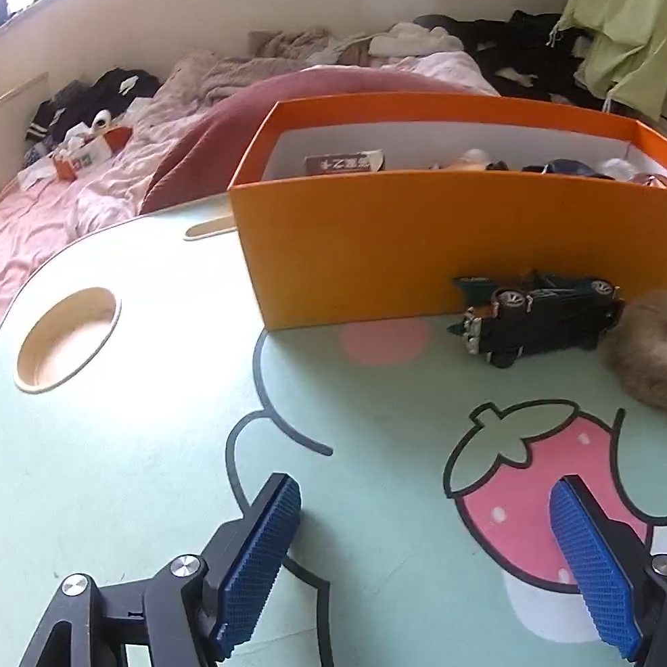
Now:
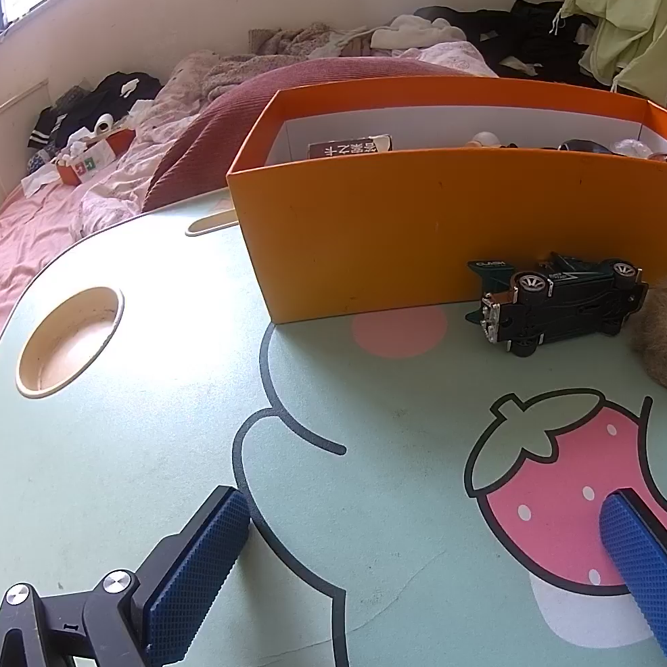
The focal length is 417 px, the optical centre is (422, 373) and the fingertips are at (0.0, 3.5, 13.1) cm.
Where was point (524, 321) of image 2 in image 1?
[504, 335]
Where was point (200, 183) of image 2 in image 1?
[198, 188]
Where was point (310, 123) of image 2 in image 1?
[307, 135]
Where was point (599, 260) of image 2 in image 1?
[578, 277]
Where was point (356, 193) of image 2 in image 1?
[349, 210]
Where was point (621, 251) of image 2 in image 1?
[600, 269]
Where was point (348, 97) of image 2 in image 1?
[344, 110]
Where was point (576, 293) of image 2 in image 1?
[554, 309]
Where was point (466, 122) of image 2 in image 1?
[457, 138]
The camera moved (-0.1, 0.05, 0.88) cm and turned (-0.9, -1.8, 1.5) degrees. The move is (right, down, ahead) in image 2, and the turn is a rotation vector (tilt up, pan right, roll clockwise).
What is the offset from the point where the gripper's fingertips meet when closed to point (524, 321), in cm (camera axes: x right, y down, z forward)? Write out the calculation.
Same point in image 1: (504, 335)
Lens distortion: small
Corrected for the turn = (504, 335) rotated by (0.9, 1.8, -1.5) degrees = (517, 326)
Disparity in x = 517 - 524 = -7 px, too small to triangulate
Depth: about 13.9 cm
Right of the camera = (x - centre x) * depth / focal length = (524 - 422) * 13.9 / 417 = 3.4 cm
Down from the camera = (y - centre y) * depth / focal length = (321 - 373) * 13.9 / 417 = -1.7 cm
Offset = (right, down, depth) - fingertips = (3.4, -1.7, 13.9) - (0.0, 3.5, 13.1) = (3.4, -5.2, 0.8) cm
Is that point where the fingertips would close? no
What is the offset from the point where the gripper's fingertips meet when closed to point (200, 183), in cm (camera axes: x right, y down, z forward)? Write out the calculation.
Same point in image 1: (198, 188)
Lens distortion: too large to triangulate
Depth: about 24.1 cm
Right of the camera: about -15.6 cm
Down from the camera: about -13.4 cm
Offset = (right, down, depth) - fingertips = (-15.6, -13.4, 24.1) - (0.0, 3.5, 13.1) = (-15.6, -16.9, 11.0) cm
Is that point where the fingertips would close? no
